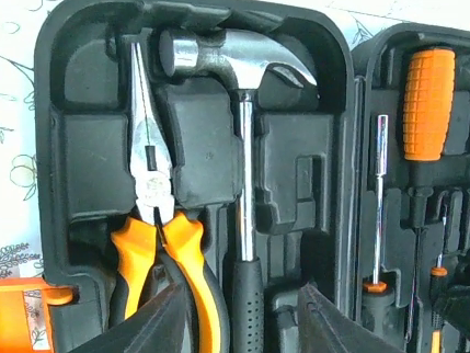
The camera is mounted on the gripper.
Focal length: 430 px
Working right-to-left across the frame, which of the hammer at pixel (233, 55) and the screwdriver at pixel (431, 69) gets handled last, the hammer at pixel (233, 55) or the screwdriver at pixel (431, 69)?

the hammer

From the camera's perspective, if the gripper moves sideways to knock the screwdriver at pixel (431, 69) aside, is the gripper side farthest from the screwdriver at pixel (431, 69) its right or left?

left

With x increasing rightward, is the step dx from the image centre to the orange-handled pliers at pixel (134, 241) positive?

no

